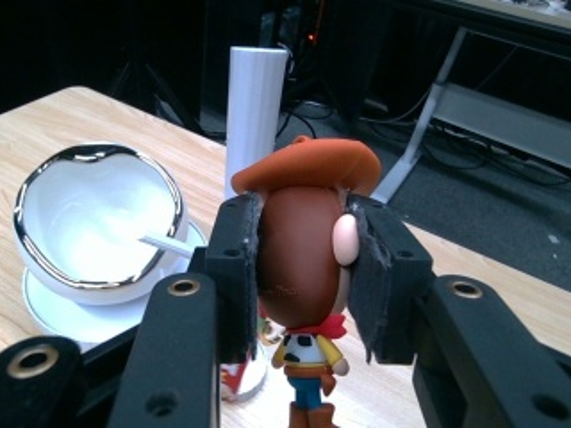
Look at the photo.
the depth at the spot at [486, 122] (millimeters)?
1485 mm

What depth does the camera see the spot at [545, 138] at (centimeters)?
142 cm

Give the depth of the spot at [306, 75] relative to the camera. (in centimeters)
195 cm

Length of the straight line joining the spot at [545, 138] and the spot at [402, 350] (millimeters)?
1640 mm

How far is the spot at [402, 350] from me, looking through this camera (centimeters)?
8 cm

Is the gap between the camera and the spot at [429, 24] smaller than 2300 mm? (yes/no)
Yes

